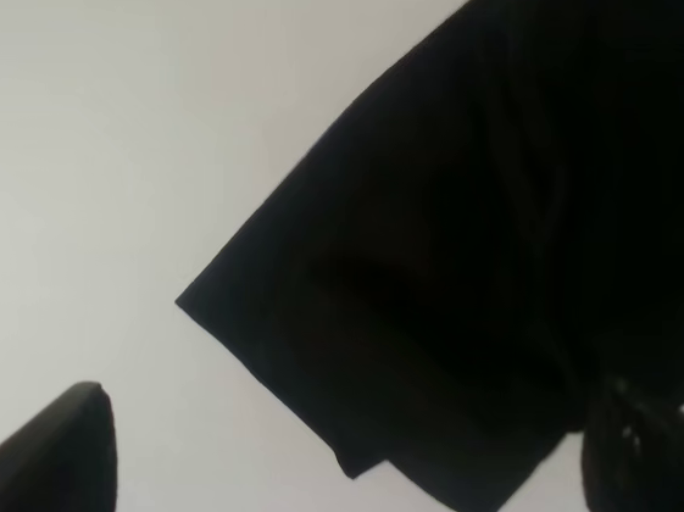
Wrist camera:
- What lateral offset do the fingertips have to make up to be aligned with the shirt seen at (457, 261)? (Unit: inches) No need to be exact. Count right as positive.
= 2
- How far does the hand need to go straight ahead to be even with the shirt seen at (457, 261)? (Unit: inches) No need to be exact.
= 5
